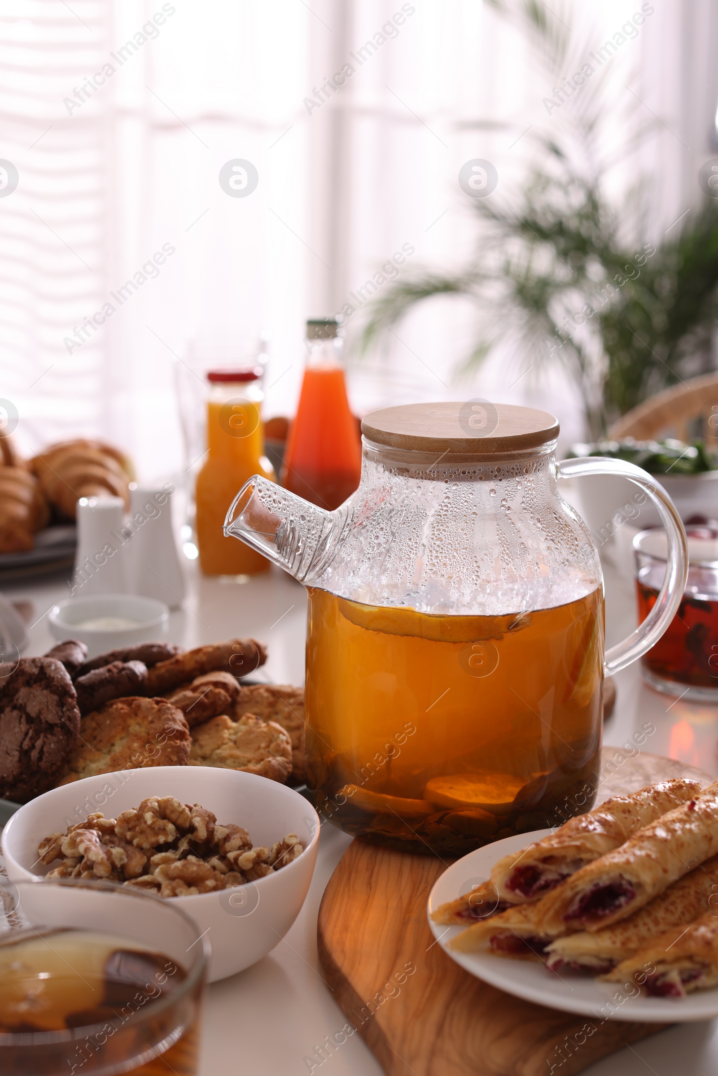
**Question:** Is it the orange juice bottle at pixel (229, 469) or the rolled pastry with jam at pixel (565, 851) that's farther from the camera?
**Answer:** orange juice bottle

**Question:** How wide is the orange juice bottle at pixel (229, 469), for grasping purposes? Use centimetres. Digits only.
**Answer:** 5.5

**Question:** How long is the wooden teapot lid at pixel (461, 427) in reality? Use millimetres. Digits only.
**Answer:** 92

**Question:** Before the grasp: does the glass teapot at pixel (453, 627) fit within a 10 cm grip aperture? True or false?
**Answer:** false

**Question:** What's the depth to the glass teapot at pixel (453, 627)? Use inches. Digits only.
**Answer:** 27.6

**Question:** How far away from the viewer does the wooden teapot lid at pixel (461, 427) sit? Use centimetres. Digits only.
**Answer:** 71.4

